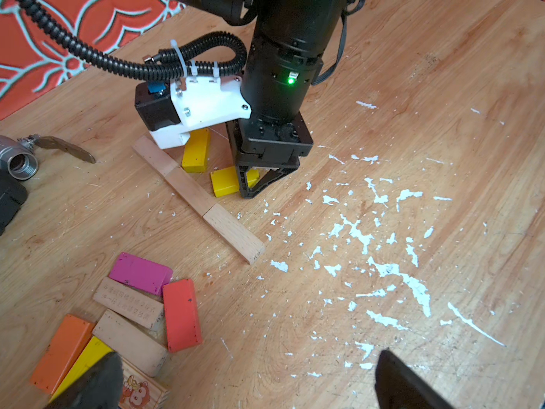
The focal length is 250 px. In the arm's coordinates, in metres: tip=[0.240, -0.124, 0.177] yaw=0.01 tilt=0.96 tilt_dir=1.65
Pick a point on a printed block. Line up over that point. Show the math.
Printed block: pixel (142, 396)
Spot straight below the gripper: (265, 364)
Offset right in the picture ≈ -0.107 m
Offset up in the picture ≈ -0.023 m
Picture right, in the arm's axes = (cos(yaw), sin(yaw)) = (cos(0.01), sin(0.01)) = (1.000, 0.010)
Picture up, in the arm's axes = (-sin(yaw), cos(yaw)) = (-0.010, 1.000)
Move = offset right × picture right + offset up × picture up = -0.107 × (1.000, 0.010) + (-0.023) × (-0.010, 1.000) = (-0.107, -0.024) m
New position = tip + move = (0.240, -0.124) + (-0.107, -0.024) = (0.133, -0.148) m
Length of the move = √((-0.107)² + (-0.024)²) = 0.110 m
Lined up to begin with (within 0.02 m)? 0.110 ≥ 0.02, so no
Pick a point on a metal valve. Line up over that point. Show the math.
Metal valve: pixel (6, 156)
Spot straight below the gripper: (265, 364)
Offset right in the picture ≈ -0.320 m
Offset up in the picture ≈ 0.219 m
Picture right, in the arm's axes = (cos(yaw), sin(yaw)) = (cos(0.01), sin(0.01)) = (1.000, 0.010)
Picture up, in the arm's axes = (-sin(yaw), cos(yaw)) = (-0.010, 1.000)
Move = offset right × picture right + offset up × picture up = -0.320 × (1.000, 0.010) + 0.219 × (-0.010, 1.000) = (-0.322, 0.216) m
New position = tip + move = (0.240, -0.124) + (-0.322, 0.216) = (-0.082, 0.092) m
Length of the move = √((-0.322)² + 0.216²) = 0.388 m
Lined up to begin with (within 0.02 m)? 0.388 ≥ 0.02, so no
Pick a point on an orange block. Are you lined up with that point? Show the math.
Orange block: pixel (61, 353)
Spot straight below the gripper: (265, 364)
Offset right in the picture ≈ -0.196 m
Offset up in the picture ≈ 0.010 m
Picture right, in the arm's axes = (cos(yaw), sin(yaw)) = (cos(0.01), sin(0.01)) = (1.000, 0.010)
Picture up, in the arm's axes = (-sin(yaw), cos(yaw)) = (-0.010, 1.000)
Move = offset right × picture right + offset up × picture up = -0.196 × (1.000, 0.010) + 0.010 × (-0.010, 1.000) = (-0.196, 0.008) m
New position = tip + move = (0.240, -0.124) + (-0.196, 0.008) = (0.044, -0.116) m
Length of the move = √((-0.196)² + 0.008²) = 0.196 m
Lined up (within 0.02 m)? 0.196 ≥ 0.02, so no
